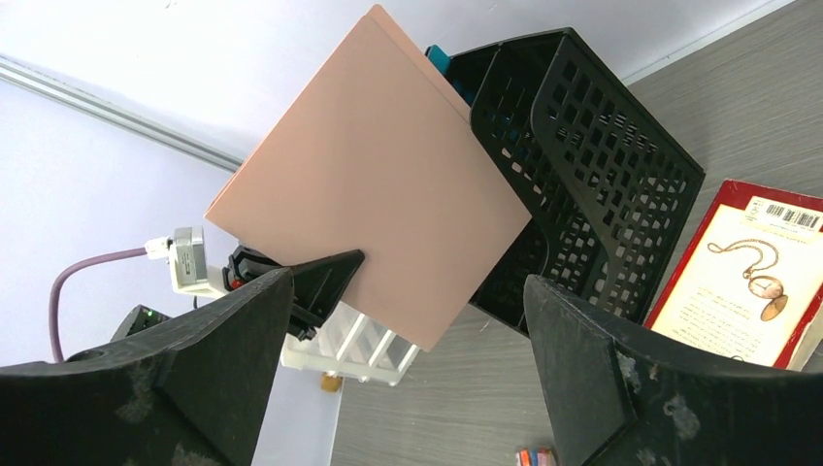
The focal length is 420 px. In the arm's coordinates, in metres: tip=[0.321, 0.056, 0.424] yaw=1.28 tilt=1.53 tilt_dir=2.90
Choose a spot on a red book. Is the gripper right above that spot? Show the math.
Red book: at (741, 298)
Where the gripper would land: (780, 430)
Error right in the picture ≈ 0.026 m, after correcting for the viewing angle (in raw pixels, the point is left of the landing spot)
Error up in the picture ≈ 0.104 m
Picture right, in the arm's axes = (cos(yaw), sin(yaw)) = (cos(1.28), sin(1.28)) = (0.287, 0.958)
Picture up, in the arm's axes = (-sin(yaw), cos(yaw)) = (-0.958, 0.287)
Move = error right · picture right + error up · picture up = 0.026 · (0.287, 0.958) + 0.104 · (-0.958, 0.287) = (-0.092, 0.055) m
Target = tip + move = (0.321, 0.056) + (-0.092, 0.055) = (0.229, 0.111) m
Length of the move = √((-0.092)² + 0.055²) = 0.107 m
Lined up (within 0.02 m)? 0.107 ≥ 0.02, so no
